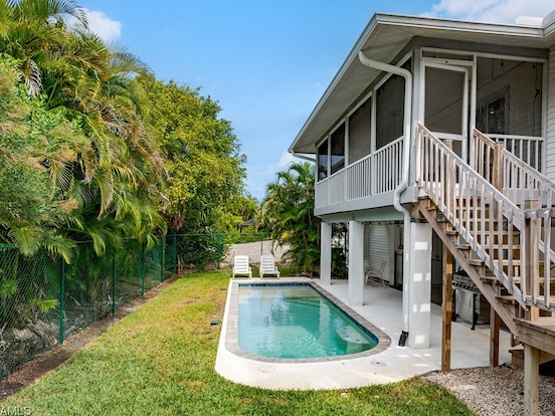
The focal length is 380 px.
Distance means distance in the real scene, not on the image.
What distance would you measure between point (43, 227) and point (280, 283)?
30.9 feet

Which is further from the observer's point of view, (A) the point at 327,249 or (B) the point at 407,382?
(A) the point at 327,249

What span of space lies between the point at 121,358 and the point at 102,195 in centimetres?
272

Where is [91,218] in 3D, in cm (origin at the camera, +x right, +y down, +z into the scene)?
(-364, 21, 763)

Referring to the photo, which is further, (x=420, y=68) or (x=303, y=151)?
(x=303, y=151)

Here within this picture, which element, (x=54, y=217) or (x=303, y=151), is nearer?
(x=54, y=217)

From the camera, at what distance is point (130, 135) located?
8169 mm

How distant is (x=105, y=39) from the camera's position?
7952 millimetres

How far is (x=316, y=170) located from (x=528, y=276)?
11670mm

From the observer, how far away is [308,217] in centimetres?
1572

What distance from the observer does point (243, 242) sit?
2595 cm

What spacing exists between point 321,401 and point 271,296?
8.06 m

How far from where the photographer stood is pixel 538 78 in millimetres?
7129

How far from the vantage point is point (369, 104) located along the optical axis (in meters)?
9.75

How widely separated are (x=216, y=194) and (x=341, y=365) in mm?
11290

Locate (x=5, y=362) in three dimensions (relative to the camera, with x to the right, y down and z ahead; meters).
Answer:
(-3.85, 2.19, 5.55)

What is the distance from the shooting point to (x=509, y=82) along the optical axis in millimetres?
7899

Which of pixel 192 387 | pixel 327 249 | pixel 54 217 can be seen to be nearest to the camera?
pixel 192 387

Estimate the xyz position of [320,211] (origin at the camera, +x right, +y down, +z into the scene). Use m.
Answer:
(1.51, 0.12, 13.41)

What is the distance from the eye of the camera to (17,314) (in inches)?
235

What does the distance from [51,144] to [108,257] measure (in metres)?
4.30

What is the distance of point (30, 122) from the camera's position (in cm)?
487

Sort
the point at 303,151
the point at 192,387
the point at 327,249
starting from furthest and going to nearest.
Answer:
1. the point at 303,151
2. the point at 327,249
3. the point at 192,387
